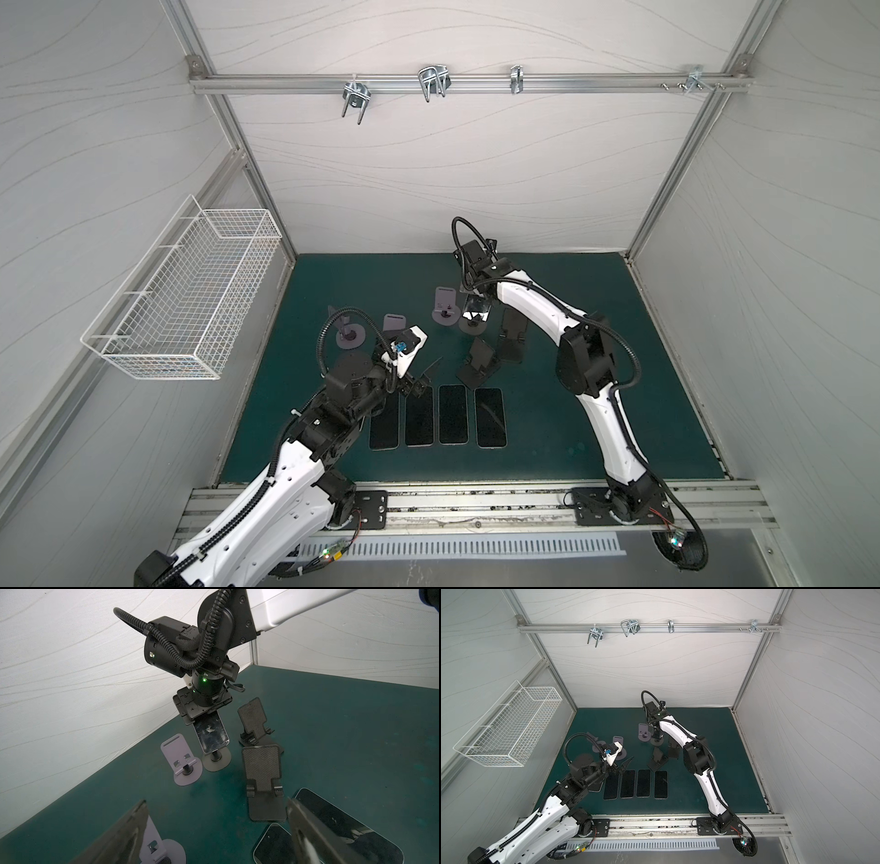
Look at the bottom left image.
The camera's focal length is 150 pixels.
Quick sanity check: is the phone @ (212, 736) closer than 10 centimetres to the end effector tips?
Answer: no
